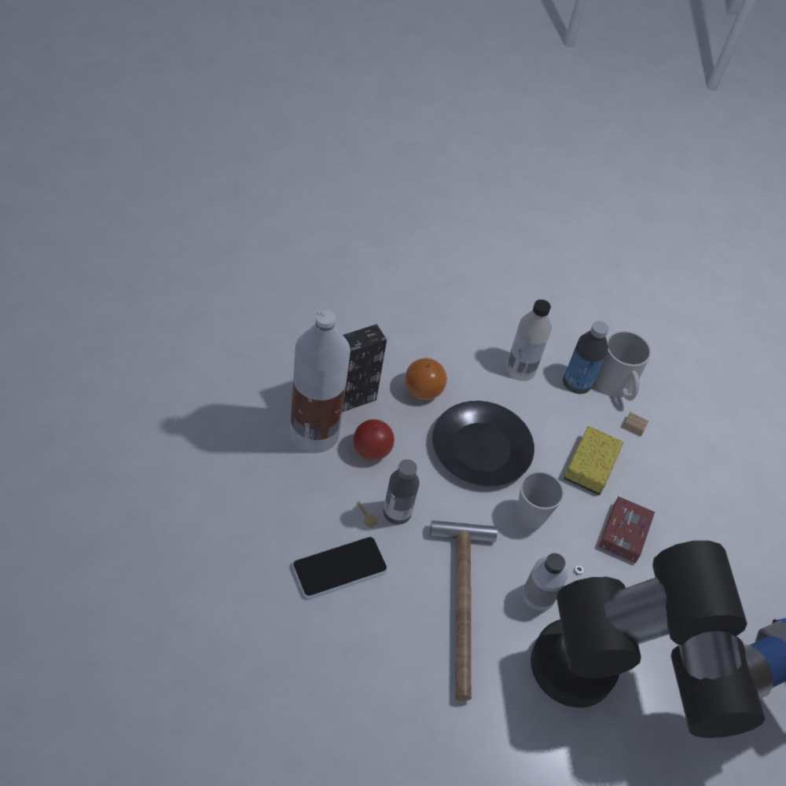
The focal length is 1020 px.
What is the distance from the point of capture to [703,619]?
1.36 m

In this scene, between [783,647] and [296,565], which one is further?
[296,565]

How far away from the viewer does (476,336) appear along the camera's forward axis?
78.80 inches

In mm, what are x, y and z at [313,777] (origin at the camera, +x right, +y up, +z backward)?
(-114, -548, -1459)

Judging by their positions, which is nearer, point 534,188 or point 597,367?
point 597,367

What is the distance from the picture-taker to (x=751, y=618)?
1695 millimetres

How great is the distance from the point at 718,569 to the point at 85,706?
918mm

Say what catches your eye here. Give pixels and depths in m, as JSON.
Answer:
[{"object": "bottle", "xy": [319, 385], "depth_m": 1.639}, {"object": "cup", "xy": [541, 496], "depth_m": 1.761}]

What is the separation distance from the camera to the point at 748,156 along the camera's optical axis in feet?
8.03

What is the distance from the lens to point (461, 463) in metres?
1.81

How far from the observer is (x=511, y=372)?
194.2cm

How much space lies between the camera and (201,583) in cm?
161.9

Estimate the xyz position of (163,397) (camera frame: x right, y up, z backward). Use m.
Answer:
(-0.410, -0.008, -1.827)

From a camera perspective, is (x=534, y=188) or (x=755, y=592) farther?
(x=534, y=188)

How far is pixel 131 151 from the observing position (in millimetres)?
2208

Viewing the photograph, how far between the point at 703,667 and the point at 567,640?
0.618ft

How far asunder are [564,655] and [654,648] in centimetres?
20.0

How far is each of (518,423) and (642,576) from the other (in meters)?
0.35
